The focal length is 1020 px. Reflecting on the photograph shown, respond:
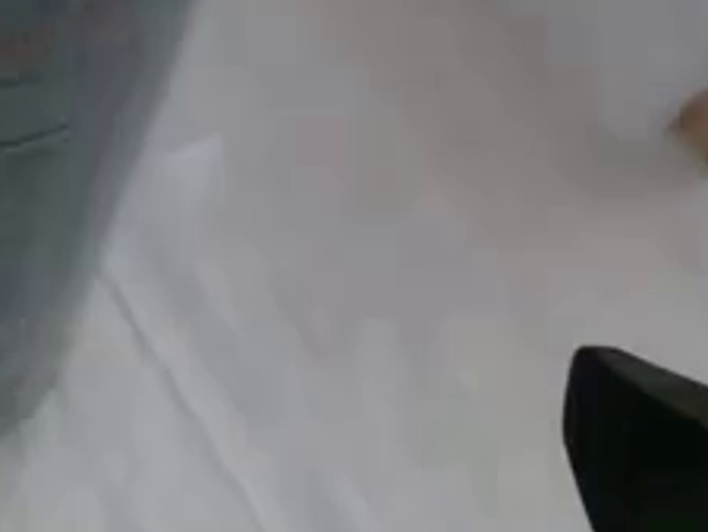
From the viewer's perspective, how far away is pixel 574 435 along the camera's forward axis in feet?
0.383

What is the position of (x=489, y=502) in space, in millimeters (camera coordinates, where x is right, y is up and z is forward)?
(27, -50, 231)

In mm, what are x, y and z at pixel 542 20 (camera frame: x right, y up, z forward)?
(49, 67, 291)

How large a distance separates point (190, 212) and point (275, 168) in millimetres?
25

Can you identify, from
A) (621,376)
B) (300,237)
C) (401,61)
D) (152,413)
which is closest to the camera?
(621,376)

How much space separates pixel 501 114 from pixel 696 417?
18.4cm

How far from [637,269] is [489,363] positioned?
5.0 cm

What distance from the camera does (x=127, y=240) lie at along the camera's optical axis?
224 mm

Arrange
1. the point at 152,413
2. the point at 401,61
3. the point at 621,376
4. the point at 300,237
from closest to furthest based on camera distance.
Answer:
1. the point at 621,376
2. the point at 152,413
3. the point at 300,237
4. the point at 401,61

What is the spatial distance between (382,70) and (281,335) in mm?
78

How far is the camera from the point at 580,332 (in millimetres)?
256

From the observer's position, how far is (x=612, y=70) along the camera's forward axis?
292mm

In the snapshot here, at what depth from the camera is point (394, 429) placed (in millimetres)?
229

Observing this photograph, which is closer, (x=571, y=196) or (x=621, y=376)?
(x=621, y=376)

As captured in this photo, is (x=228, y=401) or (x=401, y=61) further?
(x=401, y=61)

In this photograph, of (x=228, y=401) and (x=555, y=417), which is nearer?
(x=228, y=401)

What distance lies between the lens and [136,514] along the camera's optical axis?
20.2cm

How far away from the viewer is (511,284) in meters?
0.254

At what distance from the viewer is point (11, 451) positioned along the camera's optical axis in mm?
198

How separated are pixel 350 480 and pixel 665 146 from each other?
0.423 ft

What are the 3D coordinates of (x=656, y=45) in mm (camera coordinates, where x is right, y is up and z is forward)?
(80, 61, 301)

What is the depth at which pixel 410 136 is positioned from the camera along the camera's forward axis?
0.261m

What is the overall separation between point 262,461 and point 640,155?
5.21 inches
